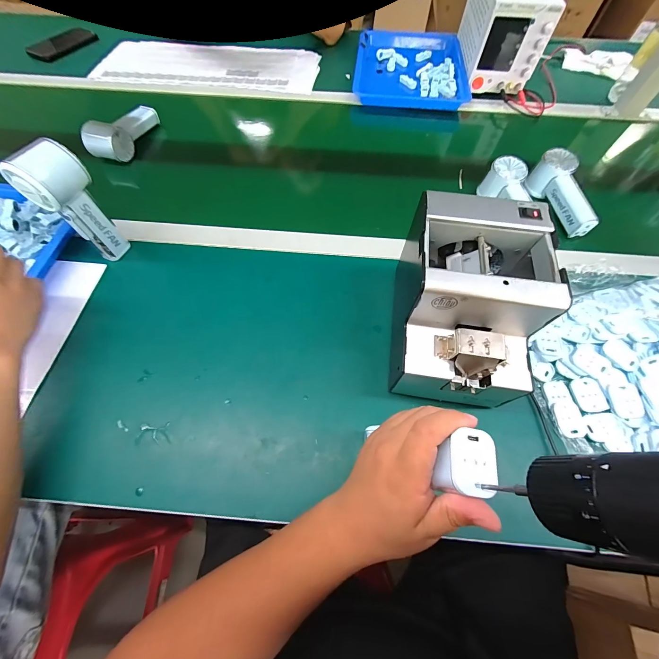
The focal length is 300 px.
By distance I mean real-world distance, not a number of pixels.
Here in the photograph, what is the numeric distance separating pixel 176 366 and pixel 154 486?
135 mm

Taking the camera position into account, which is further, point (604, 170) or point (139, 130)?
point (604, 170)

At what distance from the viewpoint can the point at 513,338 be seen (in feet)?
0.970

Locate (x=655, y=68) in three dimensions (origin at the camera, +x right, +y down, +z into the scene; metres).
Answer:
(0.672, -0.538, 0.609)

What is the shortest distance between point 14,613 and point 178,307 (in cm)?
47.5

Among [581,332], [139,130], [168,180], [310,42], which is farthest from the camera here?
[310,42]

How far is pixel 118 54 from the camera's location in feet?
2.630

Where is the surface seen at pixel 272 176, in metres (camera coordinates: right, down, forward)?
(-0.206, -0.550, 1.064)

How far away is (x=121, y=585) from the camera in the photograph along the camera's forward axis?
0.744 meters

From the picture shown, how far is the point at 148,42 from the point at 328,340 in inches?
41.70

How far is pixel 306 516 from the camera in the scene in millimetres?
250

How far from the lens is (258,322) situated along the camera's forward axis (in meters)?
0.409

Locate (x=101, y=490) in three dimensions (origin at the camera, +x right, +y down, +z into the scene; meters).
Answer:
(-0.235, 0.166, 0.305)

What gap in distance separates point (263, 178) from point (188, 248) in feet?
2.265

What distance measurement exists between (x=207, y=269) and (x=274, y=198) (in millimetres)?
730

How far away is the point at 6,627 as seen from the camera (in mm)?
400

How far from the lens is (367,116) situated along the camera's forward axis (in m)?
0.781

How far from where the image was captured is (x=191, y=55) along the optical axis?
0.778 m

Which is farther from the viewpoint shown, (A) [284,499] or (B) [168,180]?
(B) [168,180]

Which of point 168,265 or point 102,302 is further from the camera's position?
point 168,265

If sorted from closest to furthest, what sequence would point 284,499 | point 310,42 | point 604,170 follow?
point 284,499
point 310,42
point 604,170

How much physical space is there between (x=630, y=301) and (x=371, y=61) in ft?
2.735

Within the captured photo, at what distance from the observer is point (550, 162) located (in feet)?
1.642
